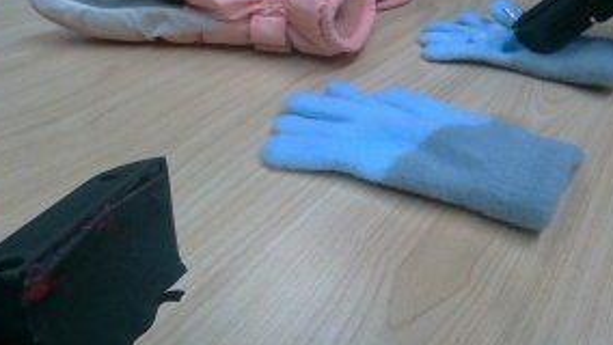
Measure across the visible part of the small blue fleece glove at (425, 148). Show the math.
Physical size ≈ 12.8 cm
Edge pixels: (283, 115), (568, 183)
Apparent size = √((568 − 283)² + (183 − 115)²) = 293 px
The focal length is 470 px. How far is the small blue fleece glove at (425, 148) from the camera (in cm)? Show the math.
Distance = focal length × physical size / apparent size = 470 × 12.8 / 293 = 20.5 cm
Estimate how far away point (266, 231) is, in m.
0.17
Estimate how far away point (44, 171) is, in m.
0.20
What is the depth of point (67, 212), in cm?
6.9
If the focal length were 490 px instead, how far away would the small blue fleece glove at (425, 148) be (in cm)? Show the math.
Distance = focal length × physical size / apparent size = 490 × 12.8 / 293 = 21.4 cm
